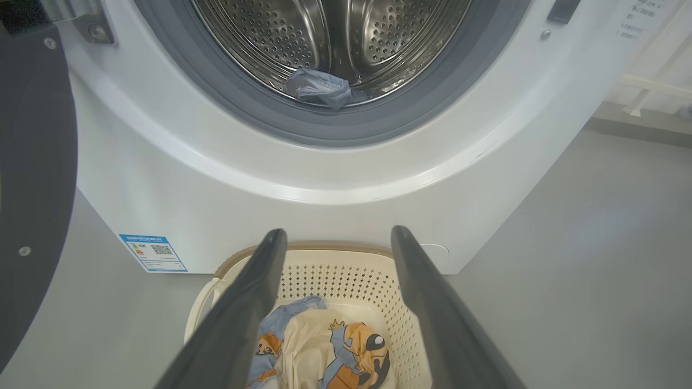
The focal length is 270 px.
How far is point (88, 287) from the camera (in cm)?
44.1
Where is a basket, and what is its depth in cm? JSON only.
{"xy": [339, 272], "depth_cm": 43.4}
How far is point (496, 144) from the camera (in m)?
0.297
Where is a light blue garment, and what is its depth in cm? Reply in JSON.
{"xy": [315, 87], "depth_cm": 32.8}
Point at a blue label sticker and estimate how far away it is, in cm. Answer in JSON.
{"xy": [152, 250], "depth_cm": 39.9}
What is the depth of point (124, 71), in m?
0.236
